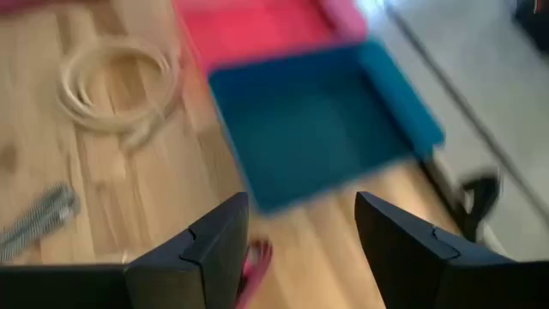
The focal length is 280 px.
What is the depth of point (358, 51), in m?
0.41
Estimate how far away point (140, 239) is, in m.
0.29
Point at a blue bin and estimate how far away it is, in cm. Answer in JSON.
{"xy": [324, 116], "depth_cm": 39.9}
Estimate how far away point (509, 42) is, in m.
1.72
